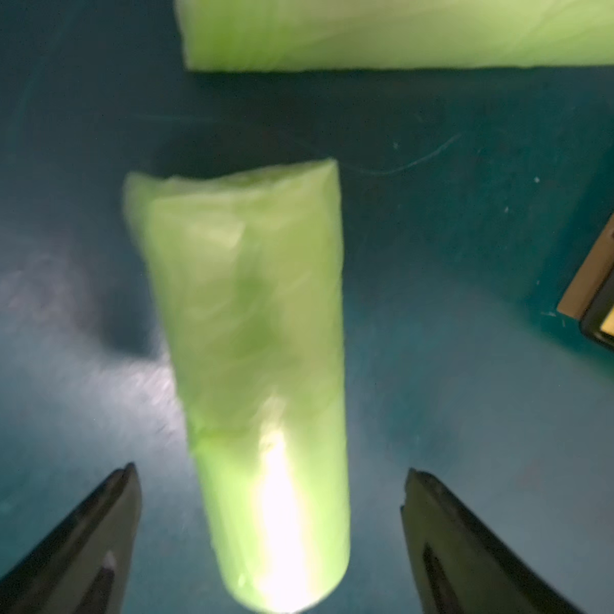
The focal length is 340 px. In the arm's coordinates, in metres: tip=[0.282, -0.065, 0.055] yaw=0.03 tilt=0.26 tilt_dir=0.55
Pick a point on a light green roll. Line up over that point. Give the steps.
Light green roll: at (470, 33)
Going straight down, the gripper lands at: (272, 486)
Gap right in the picture ≈ 0.049 m
Gap up in the picture ≈ 0.107 m
Picture right, in the arm's axes = (cos(yaw), sin(yaw)) = (cos(0.03), sin(0.03)) = (1.000, 0.030)
Picture up, in the arm's axes = (-sin(yaw), cos(yaw)) = (-0.030, 1.000)
Move = gap right × picture right + gap up × picture up = 0.049 × (1.000, 0.030) + 0.107 × (-0.030, 1.000) = (0.046, 0.108) m
New position = tip + move = (0.282, -0.065) + (0.046, 0.108) = (0.328, 0.043) m
Length of the move = √(0.046² + 0.108²) = 0.117 m
Lined up already (within 0.02 m)? 0.117 ≥ 0.02, so no
